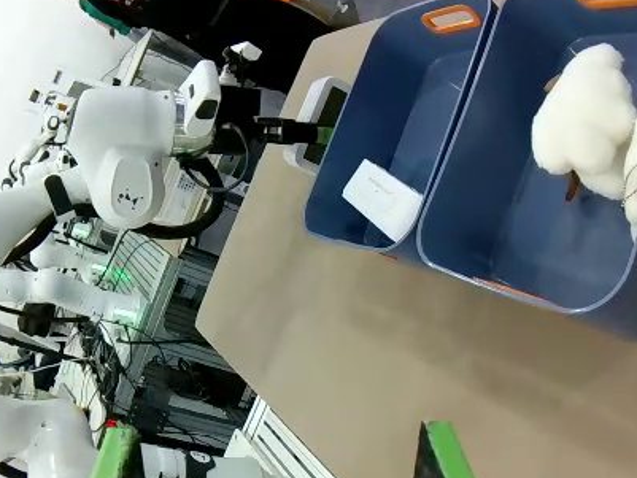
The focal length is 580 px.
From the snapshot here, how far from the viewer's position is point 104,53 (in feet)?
13.149

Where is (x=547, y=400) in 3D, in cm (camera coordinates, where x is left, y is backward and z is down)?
(-18.2, -41.7, 12.3)

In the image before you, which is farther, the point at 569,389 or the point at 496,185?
the point at 496,185

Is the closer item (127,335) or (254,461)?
(254,461)

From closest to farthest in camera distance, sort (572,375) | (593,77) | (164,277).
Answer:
1. (593,77)
2. (572,375)
3. (164,277)

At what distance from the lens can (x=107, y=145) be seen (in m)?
0.648

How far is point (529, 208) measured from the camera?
0.494 m

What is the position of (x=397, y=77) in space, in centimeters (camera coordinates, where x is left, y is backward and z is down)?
(-9.8, -68.0, -19.7)

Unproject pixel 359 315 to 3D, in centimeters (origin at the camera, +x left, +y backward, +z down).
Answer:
(-4.8, -65.3, 8.6)

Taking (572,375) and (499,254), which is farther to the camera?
(499,254)

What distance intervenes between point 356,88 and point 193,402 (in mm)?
2140

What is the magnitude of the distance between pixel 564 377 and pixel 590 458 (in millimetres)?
69

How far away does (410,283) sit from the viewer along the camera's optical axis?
0.604 metres

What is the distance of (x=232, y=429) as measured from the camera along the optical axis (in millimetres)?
2457

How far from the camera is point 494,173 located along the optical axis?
49.5 cm

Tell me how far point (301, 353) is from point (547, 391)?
0.370 meters

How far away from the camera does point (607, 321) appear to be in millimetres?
330

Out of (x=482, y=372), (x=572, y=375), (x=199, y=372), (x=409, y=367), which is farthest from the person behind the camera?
(x=199, y=372)

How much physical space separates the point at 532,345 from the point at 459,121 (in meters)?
0.195

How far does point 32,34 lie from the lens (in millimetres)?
3775

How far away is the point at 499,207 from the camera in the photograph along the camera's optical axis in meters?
0.504

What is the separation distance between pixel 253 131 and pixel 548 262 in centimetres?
41.7

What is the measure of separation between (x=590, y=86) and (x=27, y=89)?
14.002 ft
